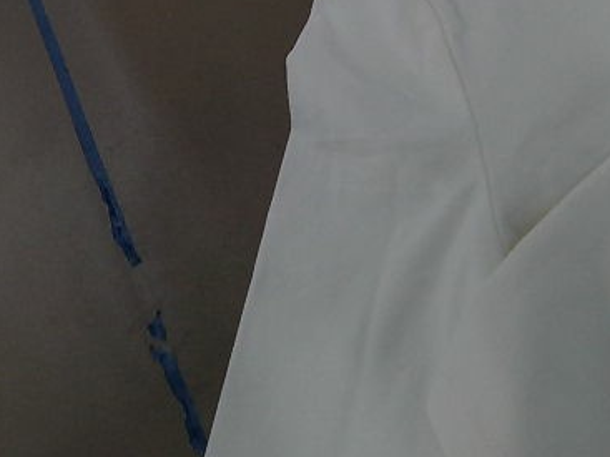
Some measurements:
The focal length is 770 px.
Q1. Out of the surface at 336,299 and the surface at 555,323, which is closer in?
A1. surface at 555,323

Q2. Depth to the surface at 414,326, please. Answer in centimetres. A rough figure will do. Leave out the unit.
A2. 32

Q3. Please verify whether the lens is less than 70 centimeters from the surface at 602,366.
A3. yes

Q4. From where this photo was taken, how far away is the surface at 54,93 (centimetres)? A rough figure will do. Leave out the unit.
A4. 44

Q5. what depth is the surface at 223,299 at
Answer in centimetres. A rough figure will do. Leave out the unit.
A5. 37

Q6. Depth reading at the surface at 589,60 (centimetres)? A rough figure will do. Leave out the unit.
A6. 29

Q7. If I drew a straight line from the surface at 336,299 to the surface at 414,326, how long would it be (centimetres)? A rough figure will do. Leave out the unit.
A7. 4

